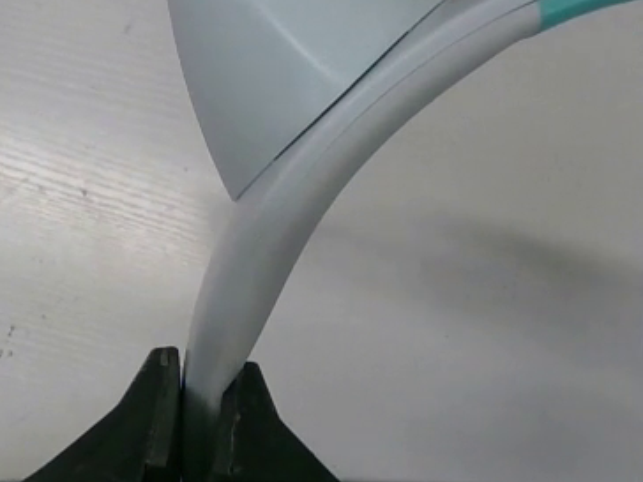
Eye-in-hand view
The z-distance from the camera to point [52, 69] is 38.3 cm.
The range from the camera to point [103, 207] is 38.4 cm.
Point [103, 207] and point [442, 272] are 19.9 cm apart.
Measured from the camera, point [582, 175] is 43.2 cm away.
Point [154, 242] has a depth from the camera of 38.8 cm.
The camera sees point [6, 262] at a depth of 37.3 cm.
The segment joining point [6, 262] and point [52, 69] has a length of 11.2 cm.
